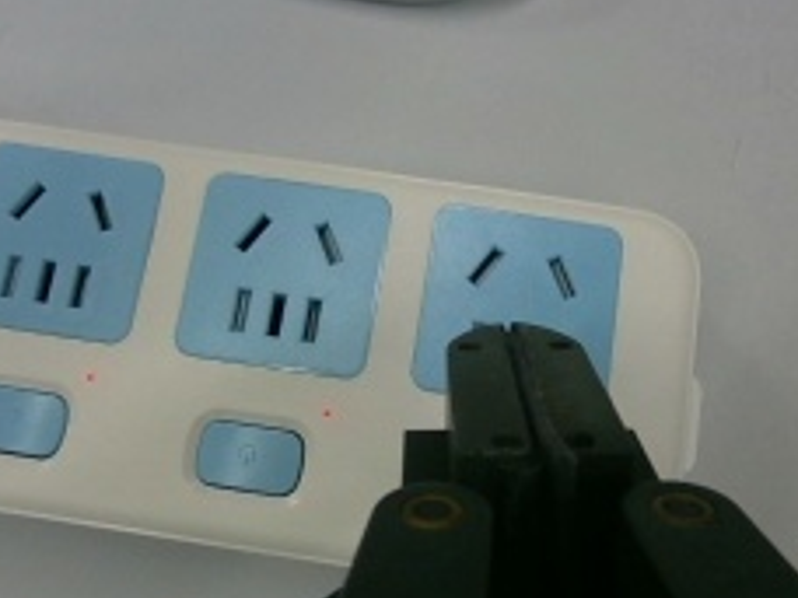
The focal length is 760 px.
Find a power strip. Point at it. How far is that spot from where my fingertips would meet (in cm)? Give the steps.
Where the fingertips would meet: pixel (516, 379), depth: about 11.2 cm
Power strip: pixel (106, 330), depth: about 13.4 cm
Ahead = object depth - fingertip depth = 13.4 - 11.2 = 2.2 cm
Right of the fingertips: about -7.0 cm
Down from the fingertips: about -0.7 cm
Straight-line distance = sqrt(ahead^2 + right^2 + down^2) = sqrt(2.2^2 + (-7.0)^2 + (-0.7)^2) = 7.4 cm
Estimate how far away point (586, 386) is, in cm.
9.0
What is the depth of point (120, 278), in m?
0.135
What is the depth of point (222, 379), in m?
0.132
